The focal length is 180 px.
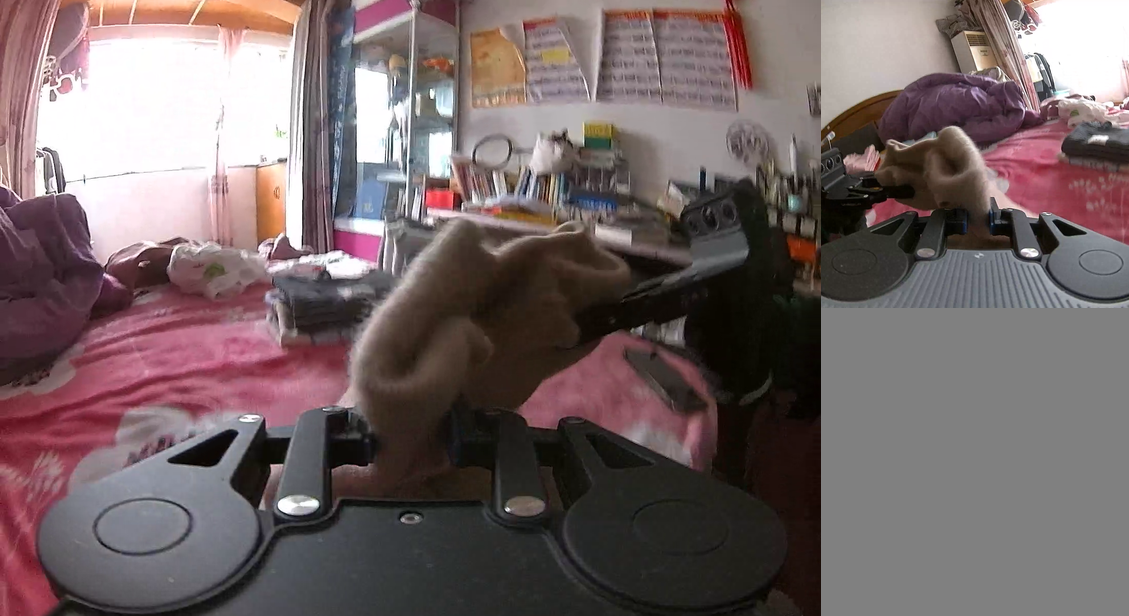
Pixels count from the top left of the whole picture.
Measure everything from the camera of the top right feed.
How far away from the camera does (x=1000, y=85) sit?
950 mm

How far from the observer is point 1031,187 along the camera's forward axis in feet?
1.328

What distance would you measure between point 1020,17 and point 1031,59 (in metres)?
0.738

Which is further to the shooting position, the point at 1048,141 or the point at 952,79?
the point at 952,79

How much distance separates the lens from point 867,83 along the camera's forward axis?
146.0 cm

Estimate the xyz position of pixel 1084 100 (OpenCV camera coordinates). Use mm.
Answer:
(535, -267, 721)

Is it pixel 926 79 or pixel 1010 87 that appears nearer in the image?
pixel 1010 87

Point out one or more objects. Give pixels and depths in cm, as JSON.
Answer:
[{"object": "purple duvet", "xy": [956, 107], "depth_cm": 89.6}]

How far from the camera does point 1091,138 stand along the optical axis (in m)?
0.376

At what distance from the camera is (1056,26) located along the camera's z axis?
240.1cm

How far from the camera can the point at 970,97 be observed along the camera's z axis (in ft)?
2.927

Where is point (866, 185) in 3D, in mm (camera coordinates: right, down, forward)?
(-195, 54, 269)

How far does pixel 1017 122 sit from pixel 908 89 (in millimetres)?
707

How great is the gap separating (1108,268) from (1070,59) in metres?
3.564

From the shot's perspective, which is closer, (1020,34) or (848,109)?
(848,109)

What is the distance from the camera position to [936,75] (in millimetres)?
1073

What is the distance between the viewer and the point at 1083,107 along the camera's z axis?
0.661 meters

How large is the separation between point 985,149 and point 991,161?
0.198m
